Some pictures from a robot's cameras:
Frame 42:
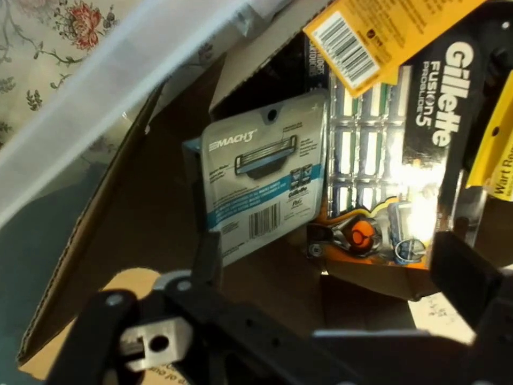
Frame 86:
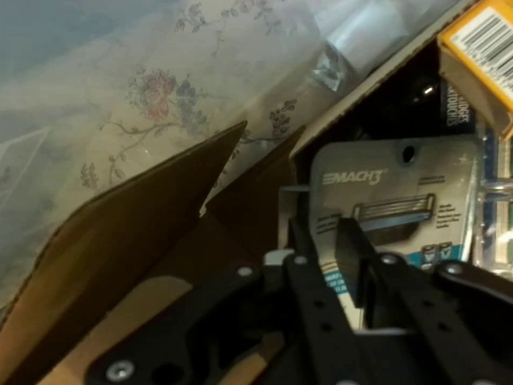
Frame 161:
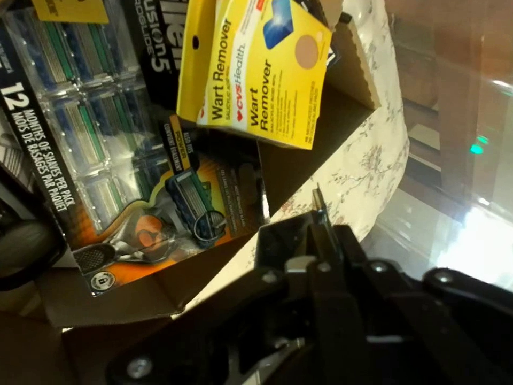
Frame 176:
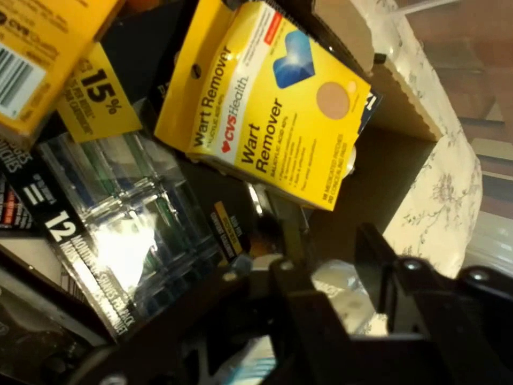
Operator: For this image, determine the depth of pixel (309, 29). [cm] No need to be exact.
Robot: 20 cm
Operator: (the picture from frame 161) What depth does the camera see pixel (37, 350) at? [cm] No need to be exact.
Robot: 31 cm
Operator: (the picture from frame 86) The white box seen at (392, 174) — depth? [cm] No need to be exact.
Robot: 19 cm
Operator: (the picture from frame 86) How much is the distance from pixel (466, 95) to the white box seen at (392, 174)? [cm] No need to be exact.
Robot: 5 cm
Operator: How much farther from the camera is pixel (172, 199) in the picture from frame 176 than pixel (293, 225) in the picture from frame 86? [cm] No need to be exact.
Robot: 4 cm
